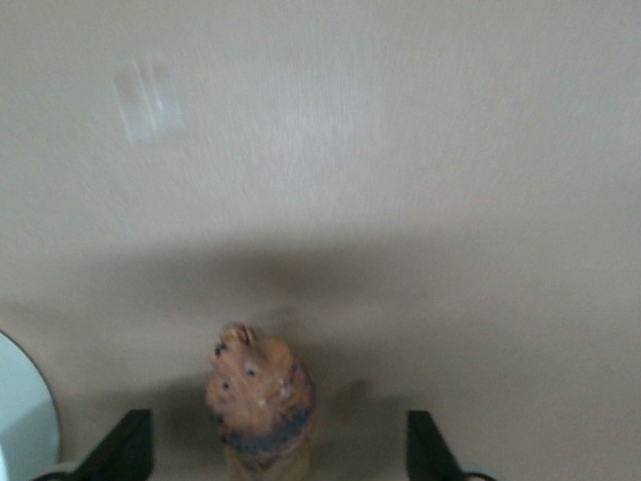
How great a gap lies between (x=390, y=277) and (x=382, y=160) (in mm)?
50

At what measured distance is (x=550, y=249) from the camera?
19.6 centimetres

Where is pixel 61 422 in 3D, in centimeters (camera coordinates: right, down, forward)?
(-11.2, 7.9, 18.6)

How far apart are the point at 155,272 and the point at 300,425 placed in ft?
0.301

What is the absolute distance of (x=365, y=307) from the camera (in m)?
0.192

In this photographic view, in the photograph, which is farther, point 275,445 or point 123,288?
point 123,288

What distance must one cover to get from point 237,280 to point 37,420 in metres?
0.097

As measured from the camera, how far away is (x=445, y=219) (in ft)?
0.627

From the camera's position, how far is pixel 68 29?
0.172 meters

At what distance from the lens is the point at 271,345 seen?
13.9 centimetres

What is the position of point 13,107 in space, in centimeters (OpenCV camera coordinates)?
(-12.2, -5.3, 17.3)

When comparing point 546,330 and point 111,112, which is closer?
point 111,112

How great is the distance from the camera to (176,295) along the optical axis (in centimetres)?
18.5

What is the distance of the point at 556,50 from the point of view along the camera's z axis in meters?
0.188

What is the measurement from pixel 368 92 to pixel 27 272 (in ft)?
0.521

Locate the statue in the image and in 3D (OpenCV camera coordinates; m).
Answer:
(261,420), at (-0.017, 0.051, 0.125)

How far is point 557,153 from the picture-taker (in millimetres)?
192
